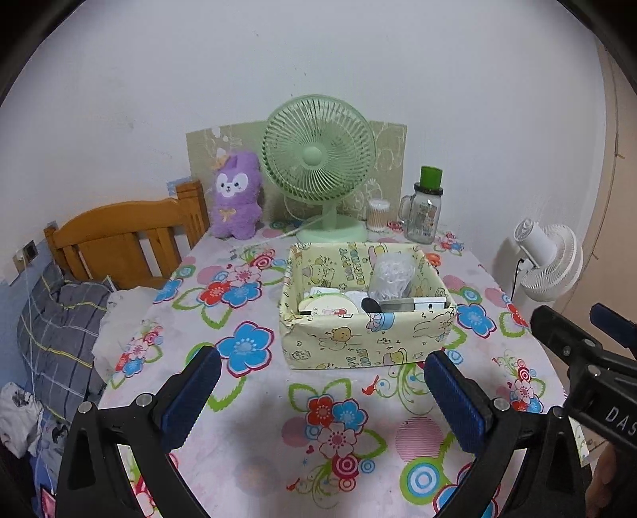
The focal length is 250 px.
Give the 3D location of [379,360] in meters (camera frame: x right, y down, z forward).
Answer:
(0.071, 0.098, 0.279)

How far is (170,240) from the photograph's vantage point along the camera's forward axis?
66.5 centimetres

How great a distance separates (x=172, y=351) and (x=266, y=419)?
182 mm

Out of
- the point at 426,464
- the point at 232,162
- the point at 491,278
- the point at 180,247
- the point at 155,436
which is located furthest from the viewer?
the point at 180,247

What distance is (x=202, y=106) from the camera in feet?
1.549

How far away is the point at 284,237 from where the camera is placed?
590 mm

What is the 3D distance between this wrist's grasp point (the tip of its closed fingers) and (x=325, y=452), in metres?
0.165

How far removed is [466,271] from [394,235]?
0.208m

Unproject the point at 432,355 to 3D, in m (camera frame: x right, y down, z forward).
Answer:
(0.052, 0.036, 0.102)

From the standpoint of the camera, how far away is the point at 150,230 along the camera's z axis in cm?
63.8

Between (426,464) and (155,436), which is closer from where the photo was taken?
(155,436)

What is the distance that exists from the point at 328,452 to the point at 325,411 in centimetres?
5.1

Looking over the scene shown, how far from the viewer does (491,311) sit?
0.368m

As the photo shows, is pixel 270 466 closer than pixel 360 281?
Yes

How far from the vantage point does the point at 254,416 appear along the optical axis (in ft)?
0.788

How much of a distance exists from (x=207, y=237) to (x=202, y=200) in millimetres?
114

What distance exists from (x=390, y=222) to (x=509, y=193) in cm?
46.5

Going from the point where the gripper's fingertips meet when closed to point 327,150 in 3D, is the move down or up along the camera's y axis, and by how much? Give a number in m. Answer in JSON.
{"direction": "up", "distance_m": 0.253}

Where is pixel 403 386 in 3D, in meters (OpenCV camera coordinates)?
(0.101, 0.133, 0.270)

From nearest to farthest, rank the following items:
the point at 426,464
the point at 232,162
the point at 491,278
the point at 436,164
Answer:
1. the point at 426,464
2. the point at 491,278
3. the point at 232,162
4. the point at 436,164

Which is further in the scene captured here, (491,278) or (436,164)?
(436,164)

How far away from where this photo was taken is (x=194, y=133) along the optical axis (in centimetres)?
51.5

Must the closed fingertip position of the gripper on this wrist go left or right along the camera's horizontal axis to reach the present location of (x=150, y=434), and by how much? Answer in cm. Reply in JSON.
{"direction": "left", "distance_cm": 5.0}

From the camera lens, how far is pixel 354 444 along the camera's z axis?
215 millimetres

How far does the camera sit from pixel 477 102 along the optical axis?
1.492 feet

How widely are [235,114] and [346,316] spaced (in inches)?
23.00

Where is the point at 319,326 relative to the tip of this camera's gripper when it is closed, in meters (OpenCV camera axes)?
(-0.001, 0.010, 0.102)
